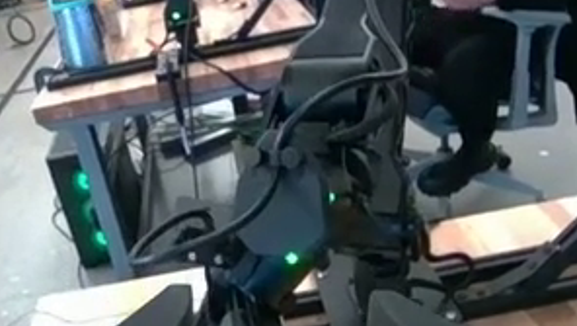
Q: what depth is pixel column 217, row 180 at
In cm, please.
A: approximately 259.8 centimeters
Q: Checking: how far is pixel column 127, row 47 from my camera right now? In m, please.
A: approximately 1.851 meters
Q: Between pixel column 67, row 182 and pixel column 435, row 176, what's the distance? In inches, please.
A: approximately 51.2 inches
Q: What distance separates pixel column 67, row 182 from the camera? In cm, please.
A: approximately 211.7 centimeters
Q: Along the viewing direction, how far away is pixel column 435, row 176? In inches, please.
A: approximately 91.6 inches
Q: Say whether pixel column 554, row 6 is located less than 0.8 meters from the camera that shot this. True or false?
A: false
